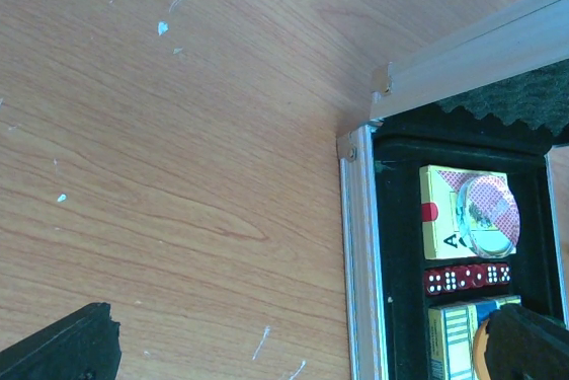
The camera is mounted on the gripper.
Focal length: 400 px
Measure the gap from the fingertips to the case lid at [503, 31].
Answer: 15.3 centimeters
